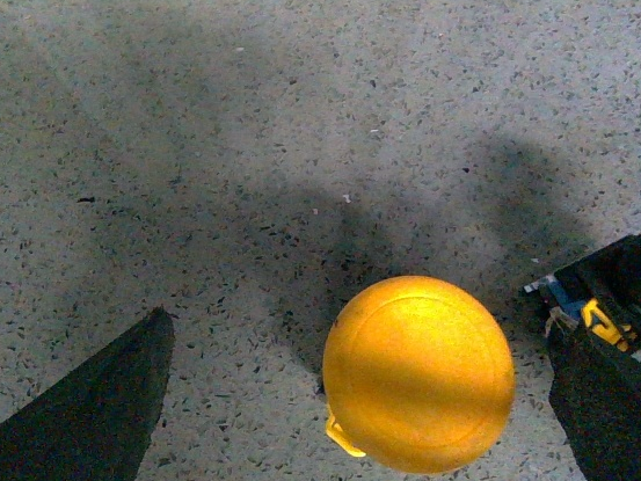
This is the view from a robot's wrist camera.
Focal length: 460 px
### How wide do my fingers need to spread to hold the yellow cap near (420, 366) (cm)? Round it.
Roughly 4cm

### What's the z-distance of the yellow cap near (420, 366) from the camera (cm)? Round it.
Roughly 9cm

